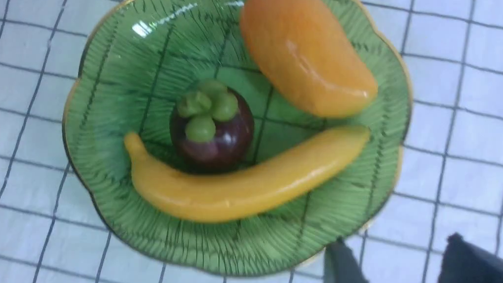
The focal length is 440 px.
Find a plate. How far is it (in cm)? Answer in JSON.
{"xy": [165, 43], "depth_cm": 37.6}
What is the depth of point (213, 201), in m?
0.315
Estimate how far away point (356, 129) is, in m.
0.330
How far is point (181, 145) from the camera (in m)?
0.318
